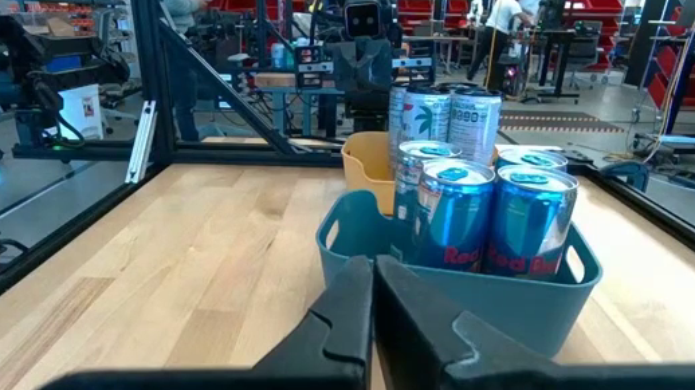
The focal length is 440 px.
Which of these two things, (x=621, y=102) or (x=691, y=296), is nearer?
(x=691, y=296)

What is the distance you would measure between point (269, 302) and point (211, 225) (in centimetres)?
18.7

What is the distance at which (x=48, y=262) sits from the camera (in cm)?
44.4

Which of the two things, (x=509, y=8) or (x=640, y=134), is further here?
(x=509, y=8)

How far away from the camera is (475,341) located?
66 mm

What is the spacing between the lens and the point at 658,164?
3.71 metres

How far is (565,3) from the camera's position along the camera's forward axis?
4.62m

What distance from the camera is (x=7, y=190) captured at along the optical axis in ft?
8.34

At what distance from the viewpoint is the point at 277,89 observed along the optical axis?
2182 mm

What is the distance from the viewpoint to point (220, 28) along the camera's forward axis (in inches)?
119.01

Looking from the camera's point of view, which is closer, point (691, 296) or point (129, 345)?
point (129, 345)

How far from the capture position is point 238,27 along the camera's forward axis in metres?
3.22

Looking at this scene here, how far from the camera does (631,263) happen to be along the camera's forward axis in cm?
47.7

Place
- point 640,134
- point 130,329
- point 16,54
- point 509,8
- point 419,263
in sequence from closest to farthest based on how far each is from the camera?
point 419,263 < point 130,329 < point 16,54 < point 640,134 < point 509,8

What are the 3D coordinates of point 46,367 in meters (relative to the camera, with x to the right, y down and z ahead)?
(-0.223, 0.128, 0.307)

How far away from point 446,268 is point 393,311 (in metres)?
0.23

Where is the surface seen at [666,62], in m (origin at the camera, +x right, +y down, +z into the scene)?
(2.961, -1.233, 4.151)

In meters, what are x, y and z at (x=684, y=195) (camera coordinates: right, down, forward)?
(2.383, 0.002, 3.135)

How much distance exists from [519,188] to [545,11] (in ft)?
16.75

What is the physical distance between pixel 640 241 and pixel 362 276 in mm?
557

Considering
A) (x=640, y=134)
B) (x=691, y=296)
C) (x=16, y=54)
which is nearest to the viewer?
(x=691, y=296)

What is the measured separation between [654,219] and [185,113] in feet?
2.46

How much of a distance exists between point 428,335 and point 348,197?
0.34 metres
